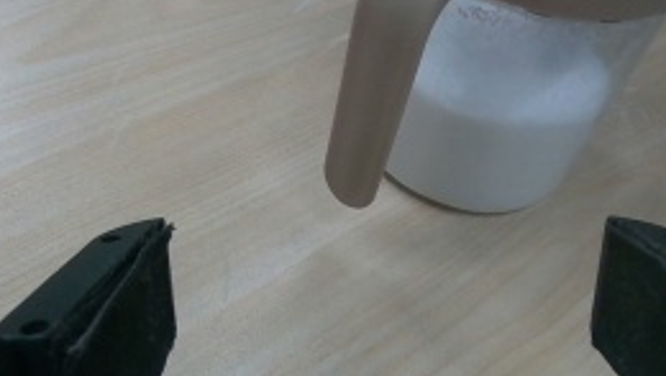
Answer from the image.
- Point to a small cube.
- small cube not visible
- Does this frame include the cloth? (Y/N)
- N
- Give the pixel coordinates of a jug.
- <513, 65>
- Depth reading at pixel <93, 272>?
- roughly 76 mm
